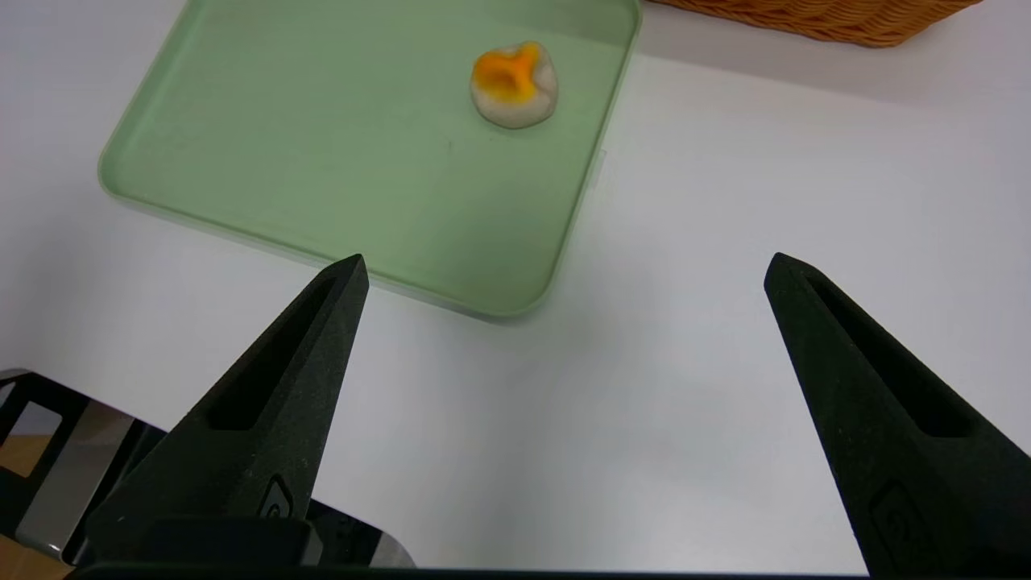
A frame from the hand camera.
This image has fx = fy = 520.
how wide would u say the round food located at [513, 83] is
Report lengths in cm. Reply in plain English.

From the image, the width of the round food located at [513, 83] is estimated at 5.9 cm.

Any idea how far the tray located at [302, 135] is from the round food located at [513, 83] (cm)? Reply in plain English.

The 3D distance between the tray located at [302, 135] and the round food located at [513, 83] comes to 17.7 cm.

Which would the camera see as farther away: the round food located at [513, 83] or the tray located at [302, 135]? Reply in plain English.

Of the round food located at [513, 83] and the tray located at [302, 135], the more remote from the camera is the tray.

